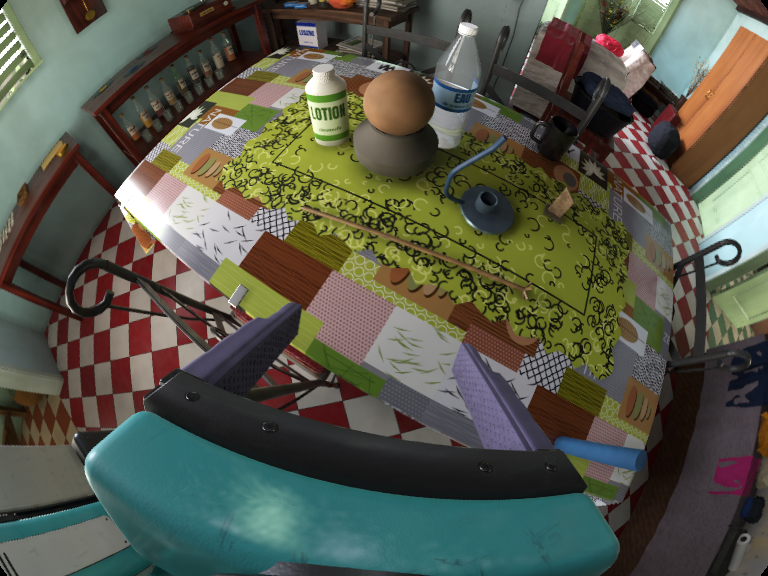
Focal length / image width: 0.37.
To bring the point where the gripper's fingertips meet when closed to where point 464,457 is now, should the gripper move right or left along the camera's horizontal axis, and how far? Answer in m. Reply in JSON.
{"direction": "right", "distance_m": 0.026}

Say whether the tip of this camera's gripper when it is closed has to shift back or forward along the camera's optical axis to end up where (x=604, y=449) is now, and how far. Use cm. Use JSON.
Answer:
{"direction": "forward", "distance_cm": 8.0}

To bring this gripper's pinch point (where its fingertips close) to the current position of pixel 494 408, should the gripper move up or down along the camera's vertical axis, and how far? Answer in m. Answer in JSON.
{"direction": "down", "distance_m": 0.022}

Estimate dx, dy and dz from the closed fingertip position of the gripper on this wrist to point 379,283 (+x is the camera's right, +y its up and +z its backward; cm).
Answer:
(-0.4, 4.5, -29.8)

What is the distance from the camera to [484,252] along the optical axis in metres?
0.528

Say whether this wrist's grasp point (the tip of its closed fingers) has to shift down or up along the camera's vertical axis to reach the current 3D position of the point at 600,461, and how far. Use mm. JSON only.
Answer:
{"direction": "down", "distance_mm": 221}

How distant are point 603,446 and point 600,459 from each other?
0.021 meters

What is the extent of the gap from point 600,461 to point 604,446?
2.4cm

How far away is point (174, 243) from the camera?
52.0 centimetres

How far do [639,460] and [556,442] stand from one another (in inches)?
7.91

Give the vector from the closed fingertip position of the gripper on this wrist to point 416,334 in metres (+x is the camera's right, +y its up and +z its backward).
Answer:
(0.058, -0.041, -0.271)

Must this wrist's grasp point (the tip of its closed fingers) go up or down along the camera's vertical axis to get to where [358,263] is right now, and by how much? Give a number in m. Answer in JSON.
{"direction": "up", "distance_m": 0.082}

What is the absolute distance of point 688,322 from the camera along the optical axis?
1.285 meters

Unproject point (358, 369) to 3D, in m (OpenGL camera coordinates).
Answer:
(-0.042, -0.133, -0.454)

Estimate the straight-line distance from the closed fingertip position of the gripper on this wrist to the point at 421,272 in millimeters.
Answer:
321

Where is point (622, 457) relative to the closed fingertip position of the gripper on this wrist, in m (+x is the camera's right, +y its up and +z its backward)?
(0.327, -0.192, -0.037)

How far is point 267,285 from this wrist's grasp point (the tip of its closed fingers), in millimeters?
362

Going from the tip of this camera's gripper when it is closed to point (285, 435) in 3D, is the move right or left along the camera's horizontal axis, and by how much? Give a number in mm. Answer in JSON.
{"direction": "left", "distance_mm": 21}

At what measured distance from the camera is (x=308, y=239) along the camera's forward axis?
1.731 feet

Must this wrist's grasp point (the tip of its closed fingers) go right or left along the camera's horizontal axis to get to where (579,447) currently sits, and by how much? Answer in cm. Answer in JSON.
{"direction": "right", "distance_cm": 32.4}
